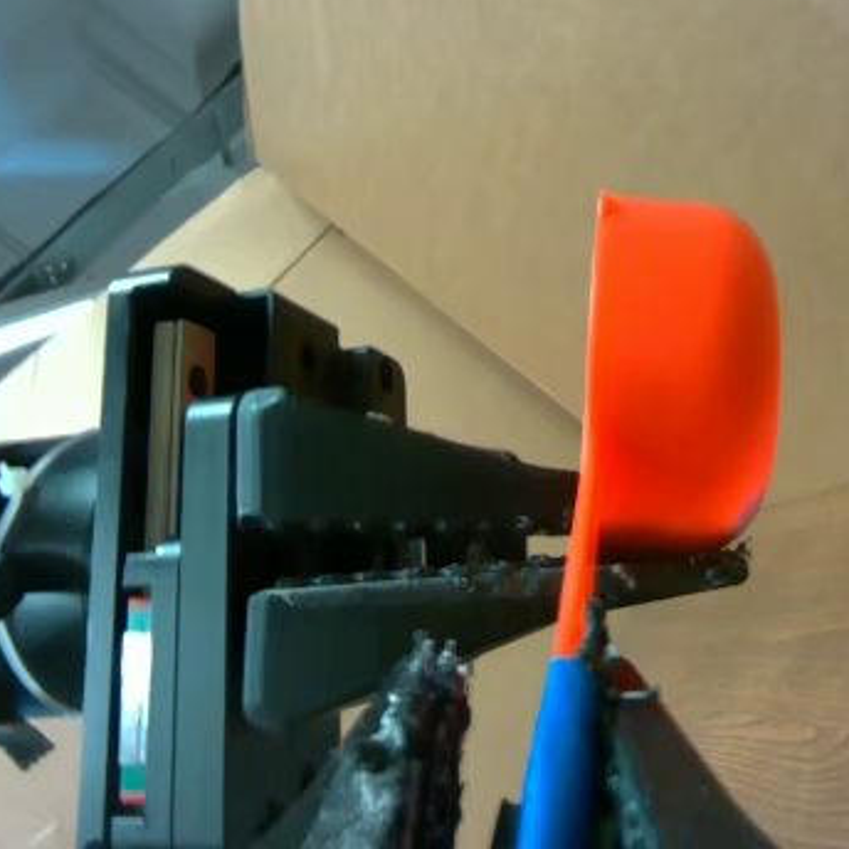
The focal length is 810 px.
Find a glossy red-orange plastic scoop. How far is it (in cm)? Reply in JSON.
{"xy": [684, 322], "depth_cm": 11.3}
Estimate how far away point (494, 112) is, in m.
0.627
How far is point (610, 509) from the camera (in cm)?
11.4
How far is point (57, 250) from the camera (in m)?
2.504
